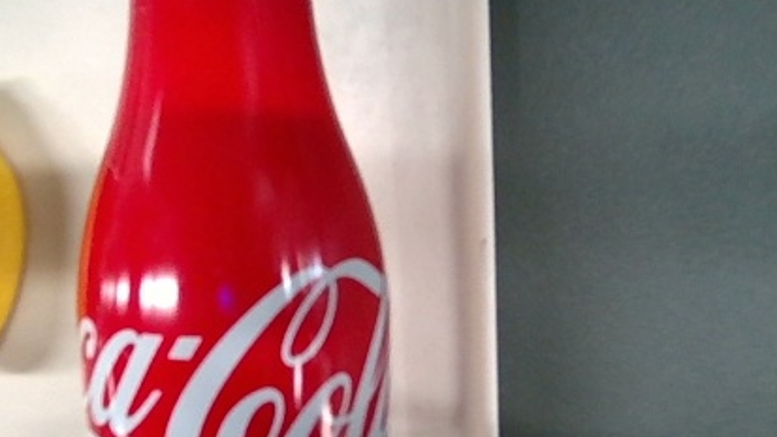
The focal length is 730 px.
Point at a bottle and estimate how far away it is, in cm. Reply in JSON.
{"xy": [237, 300], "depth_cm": 9.8}
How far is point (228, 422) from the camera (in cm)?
10.2
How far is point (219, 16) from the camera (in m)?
0.10
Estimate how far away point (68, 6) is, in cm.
19.0
